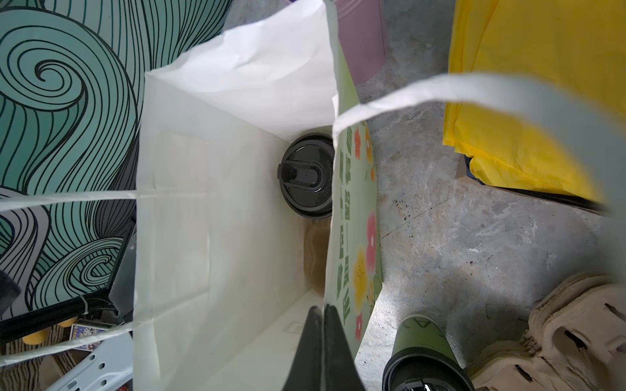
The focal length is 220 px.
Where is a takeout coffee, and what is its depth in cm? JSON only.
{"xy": [306, 174], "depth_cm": 22.7}
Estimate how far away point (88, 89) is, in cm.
37.5
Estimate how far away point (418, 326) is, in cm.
28.1
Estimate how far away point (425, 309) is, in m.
0.319
